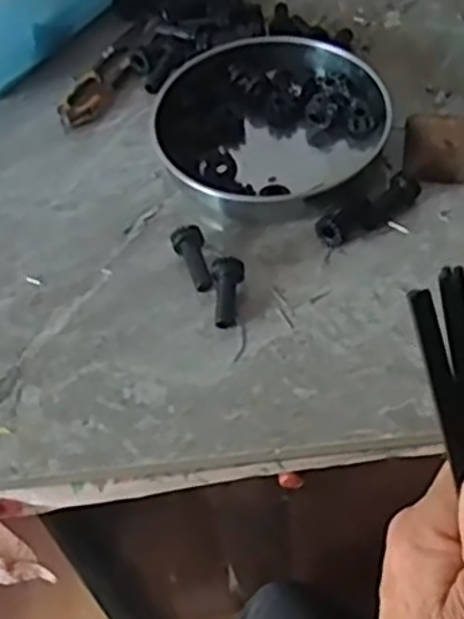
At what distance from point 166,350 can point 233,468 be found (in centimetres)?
7.6

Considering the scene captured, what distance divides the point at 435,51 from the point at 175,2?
19.2cm

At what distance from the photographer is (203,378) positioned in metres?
0.42

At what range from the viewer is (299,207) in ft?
1.56

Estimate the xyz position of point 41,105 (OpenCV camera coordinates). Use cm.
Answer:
(-12.7, -13.6, 56.6)

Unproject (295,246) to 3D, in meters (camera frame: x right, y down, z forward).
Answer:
(0.036, -0.035, 0.466)

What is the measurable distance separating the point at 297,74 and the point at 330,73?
0.02 metres

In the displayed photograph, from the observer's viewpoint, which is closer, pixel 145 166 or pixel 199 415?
pixel 199 415

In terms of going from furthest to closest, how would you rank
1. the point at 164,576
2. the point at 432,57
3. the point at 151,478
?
the point at 164,576, the point at 432,57, the point at 151,478

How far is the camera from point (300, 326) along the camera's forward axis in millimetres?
432

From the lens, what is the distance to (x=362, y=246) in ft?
1.52

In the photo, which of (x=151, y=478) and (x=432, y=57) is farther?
(x=432, y=57)

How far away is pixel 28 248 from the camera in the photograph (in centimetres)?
48.6

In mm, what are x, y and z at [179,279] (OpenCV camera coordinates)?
(-29, -16, 460)

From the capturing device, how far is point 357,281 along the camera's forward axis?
0.45 meters

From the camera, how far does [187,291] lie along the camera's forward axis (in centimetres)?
45.3

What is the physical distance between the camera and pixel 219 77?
556mm

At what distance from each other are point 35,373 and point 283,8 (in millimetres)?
336

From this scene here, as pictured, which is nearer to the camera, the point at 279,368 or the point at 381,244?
the point at 279,368

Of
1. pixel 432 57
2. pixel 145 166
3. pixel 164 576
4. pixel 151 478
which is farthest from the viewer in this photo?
pixel 164 576

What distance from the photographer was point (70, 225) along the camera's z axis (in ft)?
1.61

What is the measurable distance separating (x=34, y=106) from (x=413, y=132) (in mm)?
254

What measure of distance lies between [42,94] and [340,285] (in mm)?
263
